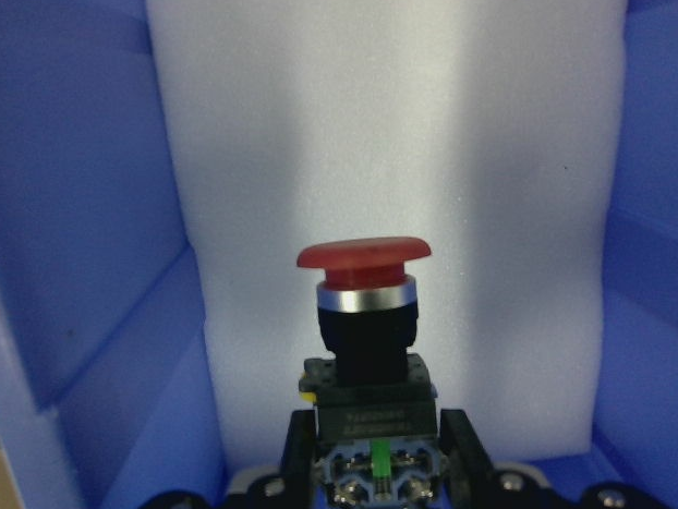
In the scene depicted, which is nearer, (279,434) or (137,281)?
(137,281)

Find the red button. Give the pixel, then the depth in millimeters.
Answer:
[365,283], 147 millimeters

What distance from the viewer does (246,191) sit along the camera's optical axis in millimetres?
200

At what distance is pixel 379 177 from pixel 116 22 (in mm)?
104

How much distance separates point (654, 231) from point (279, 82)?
0.484 ft

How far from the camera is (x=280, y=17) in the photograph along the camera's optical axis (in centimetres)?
18.2

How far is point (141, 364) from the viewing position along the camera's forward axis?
0.494ft

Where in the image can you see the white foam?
(382,125)

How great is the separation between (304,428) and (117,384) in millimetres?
52

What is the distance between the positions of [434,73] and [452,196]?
4.8 cm

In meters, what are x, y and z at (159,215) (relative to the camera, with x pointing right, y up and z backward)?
(-0.063, 0.014, -0.177)

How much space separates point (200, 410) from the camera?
8.01 inches

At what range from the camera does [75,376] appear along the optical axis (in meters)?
0.117

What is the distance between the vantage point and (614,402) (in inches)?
8.66

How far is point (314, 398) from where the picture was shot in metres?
0.146

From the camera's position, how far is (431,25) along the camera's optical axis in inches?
7.26

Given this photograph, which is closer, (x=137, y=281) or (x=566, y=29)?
(x=137, y=281)

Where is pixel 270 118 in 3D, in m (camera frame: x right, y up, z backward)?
(-0.026, 0.052, -0.192)

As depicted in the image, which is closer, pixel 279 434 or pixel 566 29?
pixel 566 29
